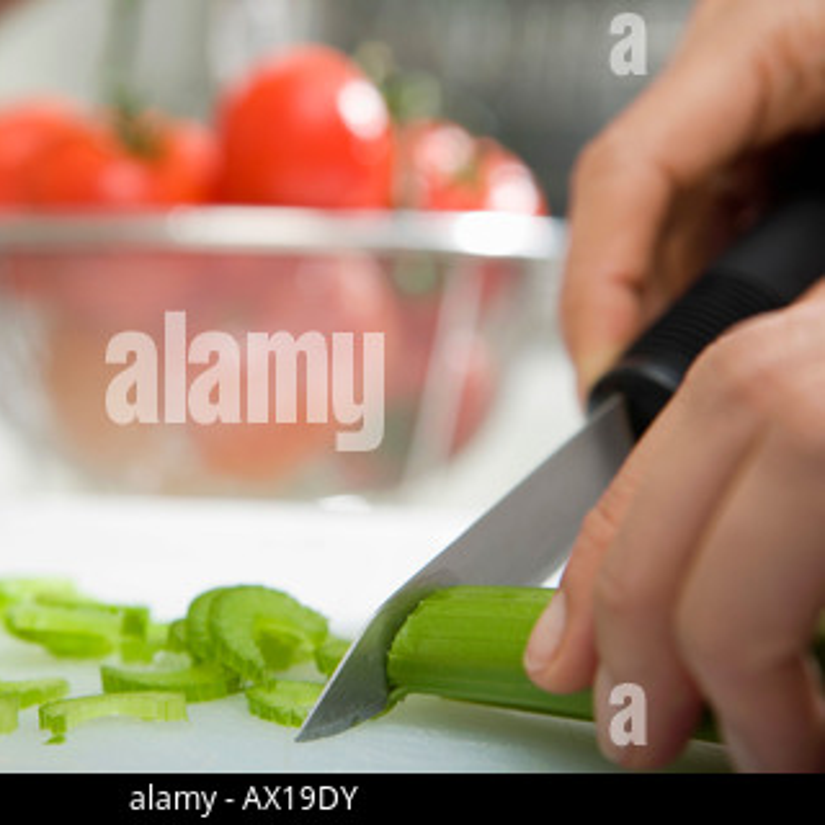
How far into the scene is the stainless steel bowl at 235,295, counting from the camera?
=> 66.8 cm.
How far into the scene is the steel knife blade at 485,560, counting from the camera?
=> 46.8 cm.
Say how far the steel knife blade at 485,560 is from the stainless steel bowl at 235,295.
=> 21.8 cm.
